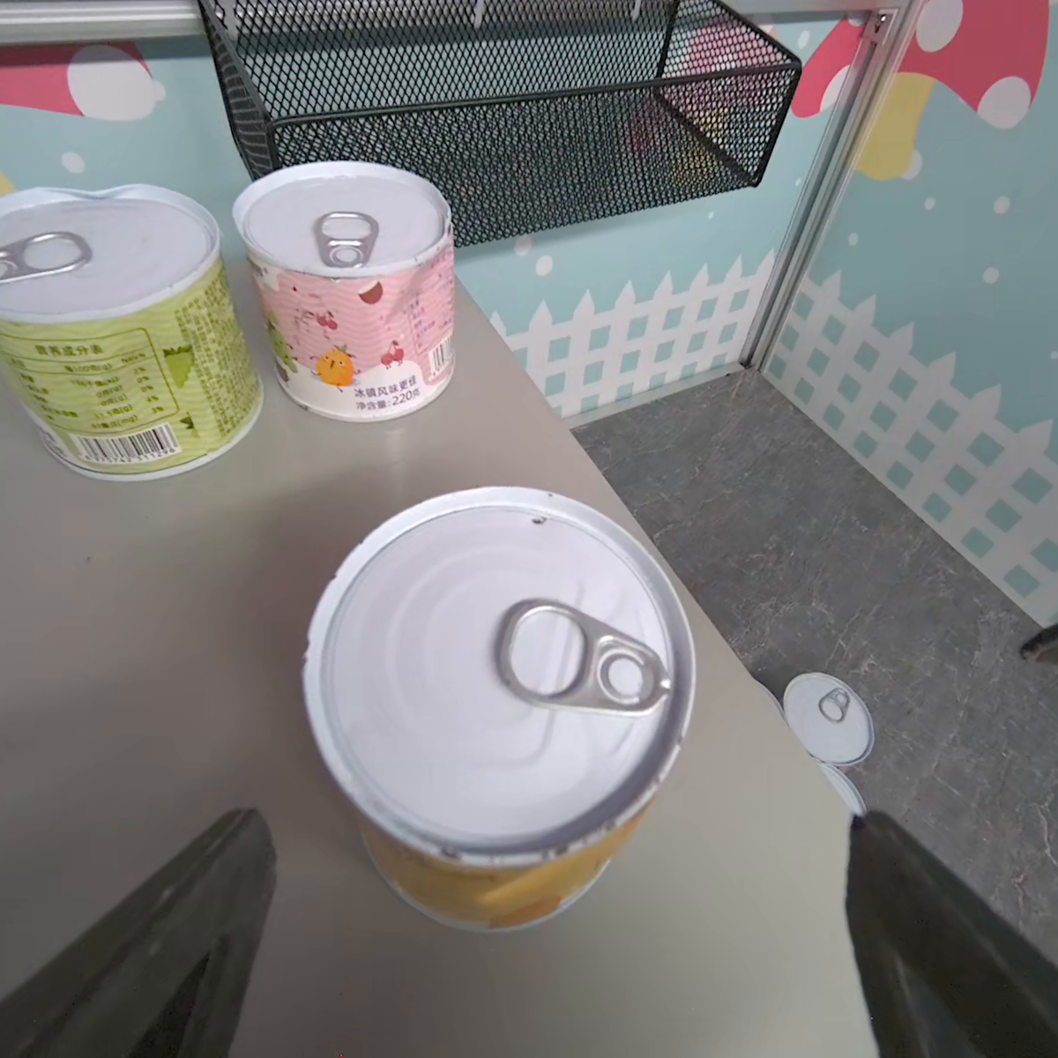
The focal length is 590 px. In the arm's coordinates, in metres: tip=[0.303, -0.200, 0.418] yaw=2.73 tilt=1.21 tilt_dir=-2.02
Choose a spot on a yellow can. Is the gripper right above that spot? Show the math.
Yellow can: at (497, 641)
Where the gripper would land: (547, 853)
Gap right in the picture ≈ -0.010 m
Gap up in the picture ≈ 0.035 m
Picture right, in the arm's axes = (cos(yaw), sin(yaw)) = (cos(2.73), sin(2.73)) = (-0.916, 0.400)
Picture up, in the arm's axes = (-sin(yaw), cos(yaw)) = (-0.400, -0.916)
Move = gap right × picture right + gap up × picture up = -0.010 × (-0.916, 0.400) + 0.035 × (-0.400, -0.916) = (-0.005, -0.036) m
Target = tip + move = (0.303, -0.200) + (-0.005, -0.036) = (0.298, -0.236) m
Length of the move = √((-0.005)² + (-0.036)²) = 0.036 m
Lined up (within 0.02 m)? 0.036 ≥ 0.02, so no
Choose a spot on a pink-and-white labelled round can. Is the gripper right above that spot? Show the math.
Pink-and-white labelled round can: at (344, 229)
Where the gripper would land: (547, 853)
Gap right in the picture ≈ -0.071 m
Gap up in the picture ≈ 0.184 m
Picture right, in the arm's axes = (cos(yaw), sin(yaw)) = (cos(2.73), sin(2.73)) = (-0.916, 0.400)
Picture up, in the arm's axes = (-sin(yaw), cos(yaw)) = (-0.400, -0.916)
Move = gap right × picture right + gap up × picture up = -0.071 × (-0.916, 0.400) + 0.184 × (-0.400, -0.916) = (-0.009, -0.197) m
Target = tip + move = (0.303, -0.200) + (-0.009, -0.197) = (0.294, -0.397) m
Length of the move = √((-0.009)² + (-0.197)²) = 0.197 m
Lined up (within 0.02 m)? 0.197 ≥ 0.02, so no
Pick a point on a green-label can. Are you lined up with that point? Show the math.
Green-label can: at (85, 284)
Where the gripper would land: (547, 853)
Gap right in the picture ≈ -0.136 m
Gap up in the picture ≈ 0.138 m
Picture right, in the arm's axes = (cos(yaw), sin(yaw)) = (cos(2.73), sin(2.73)) = (-0.916, 0.400)
Picture up, in the arm's axes = (-sin(yaw), cos(yaw)) = (-0.400, -0.916)
Move = gap right × picture right + gap up × picture up = -0.136 × (-0.916, 0.400) + 0.138 × (-0.400, -0.916) = (0.069, -0.181) m
Target = tip + move = (0.303, -0.200) + (0.069, -0.181) = (0.372, -0.381) m
Length of the move = √(0.069² + (-0.181)²) = 0.194 m
Lined up (within 0.02 m)? 0.194 ≥ 0.02, so no
